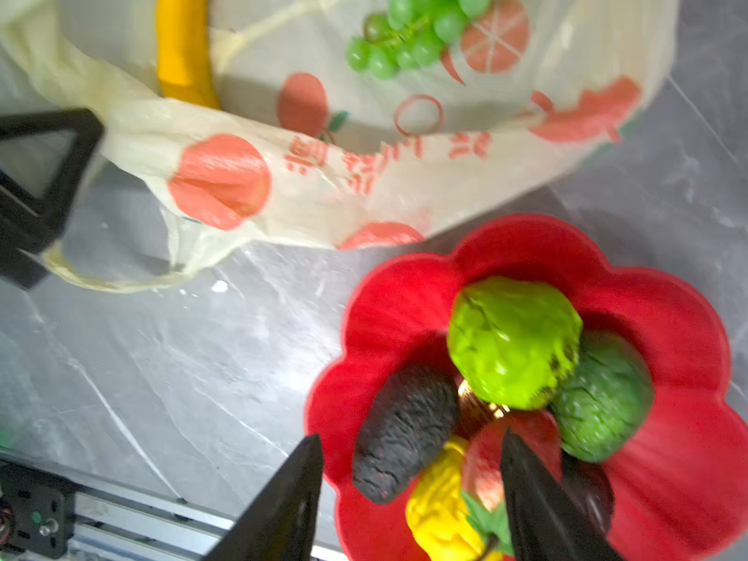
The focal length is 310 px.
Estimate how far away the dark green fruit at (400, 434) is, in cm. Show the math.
Physical span ≈ 4.9 cm
Edges: (366, 417), (438, 453)
Span in pixels = √((438 − 366)² + (453 − 417)²) = 80 px
Distance from the camera = focal length × physical span ÷ span in pixels = 310 × 4.9 ÷ 80 = 19.0 cm
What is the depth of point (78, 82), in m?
0.193
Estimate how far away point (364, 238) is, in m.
0.167
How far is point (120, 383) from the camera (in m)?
0.290
